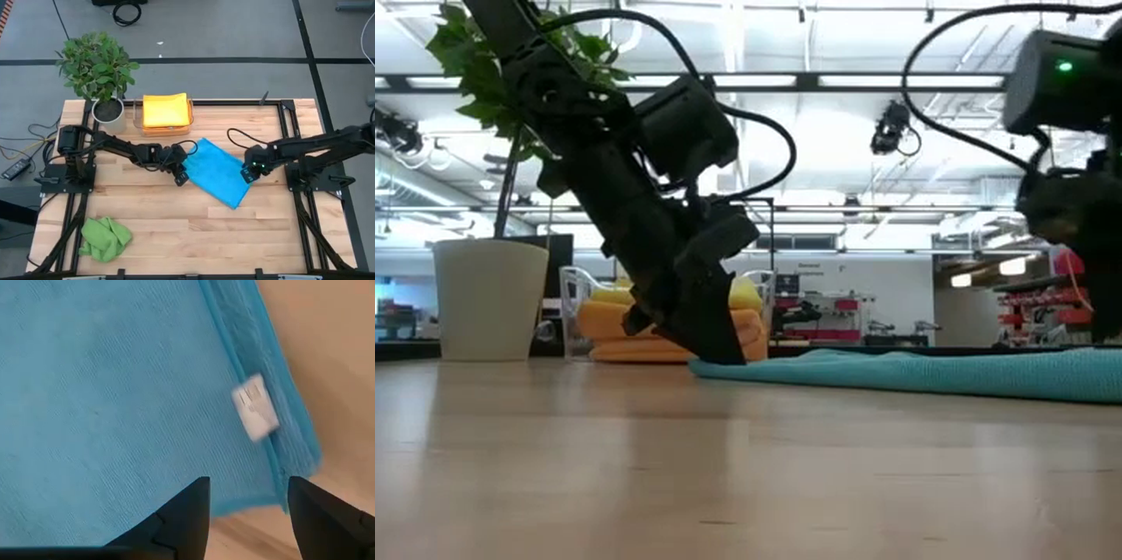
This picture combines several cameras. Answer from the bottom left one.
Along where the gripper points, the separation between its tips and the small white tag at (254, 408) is 36 millimeters.
